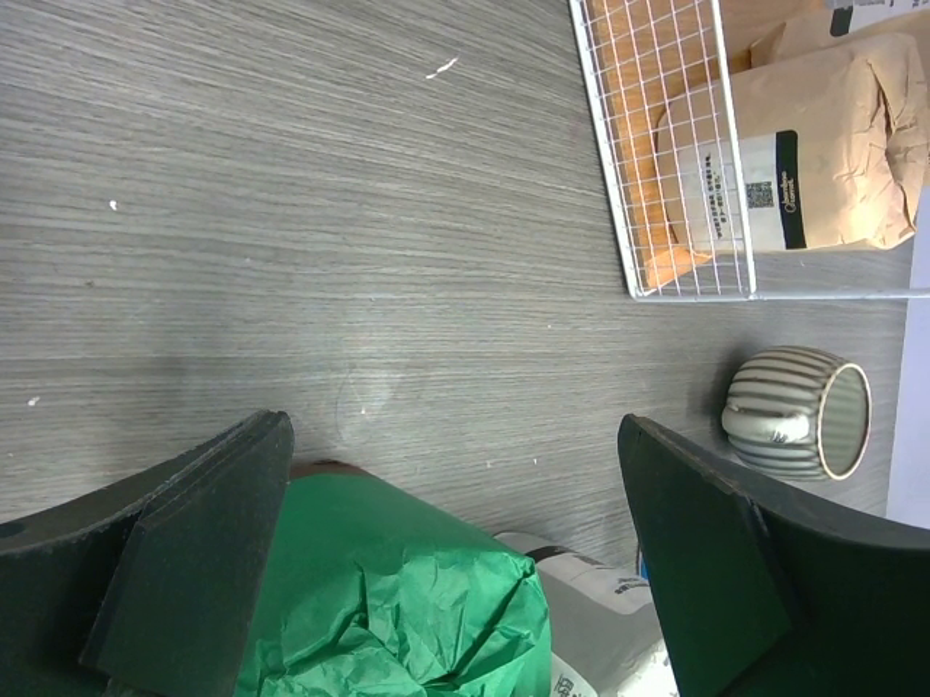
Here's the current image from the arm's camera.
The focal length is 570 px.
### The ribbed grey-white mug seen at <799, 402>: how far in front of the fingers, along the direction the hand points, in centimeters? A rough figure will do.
14 cm.

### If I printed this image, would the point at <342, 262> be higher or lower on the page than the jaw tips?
Higher.

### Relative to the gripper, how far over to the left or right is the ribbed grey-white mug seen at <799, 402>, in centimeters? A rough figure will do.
Right: 23 cm.

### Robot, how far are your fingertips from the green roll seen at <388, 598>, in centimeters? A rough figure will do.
5 cm.

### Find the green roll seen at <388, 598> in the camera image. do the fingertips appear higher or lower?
Higher.

